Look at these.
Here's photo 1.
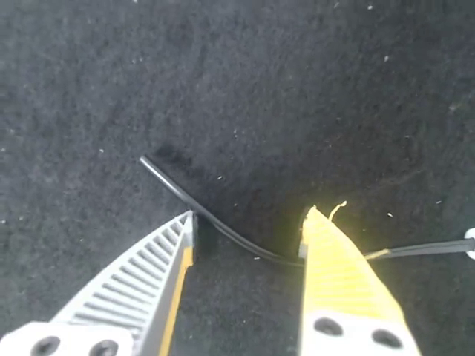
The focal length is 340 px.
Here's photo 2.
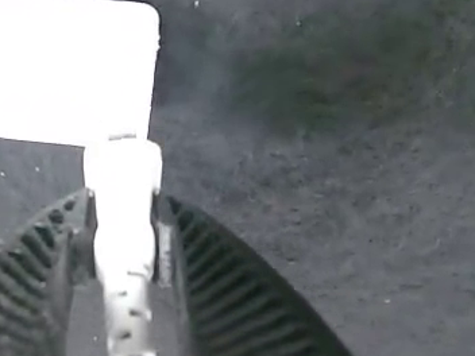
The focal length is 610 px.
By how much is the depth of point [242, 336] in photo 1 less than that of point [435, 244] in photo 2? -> 4.4 centimeters
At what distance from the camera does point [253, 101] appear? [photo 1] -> 11.8 centimeters
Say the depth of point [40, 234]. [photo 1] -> 12.3 centimeters
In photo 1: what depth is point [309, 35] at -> 11.4 centimeters
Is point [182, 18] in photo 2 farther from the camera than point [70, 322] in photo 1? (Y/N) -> Y
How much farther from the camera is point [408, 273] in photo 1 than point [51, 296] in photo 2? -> 3.6 centimeters
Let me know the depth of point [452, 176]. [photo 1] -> 12.8 centimeters
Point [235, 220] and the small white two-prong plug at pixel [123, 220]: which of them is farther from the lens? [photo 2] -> Point [235, 220]
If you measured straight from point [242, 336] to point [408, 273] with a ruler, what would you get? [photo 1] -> 7.1 centimeters
